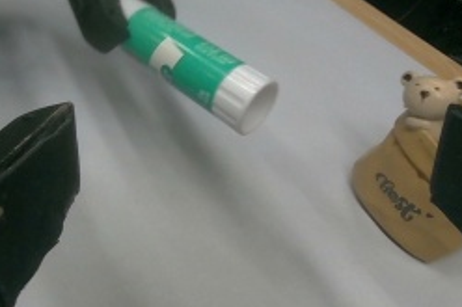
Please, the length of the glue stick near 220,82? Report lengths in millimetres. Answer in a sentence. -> It comes to about 71 mm.
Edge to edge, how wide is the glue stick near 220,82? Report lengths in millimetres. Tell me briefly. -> Around 23 mm across.
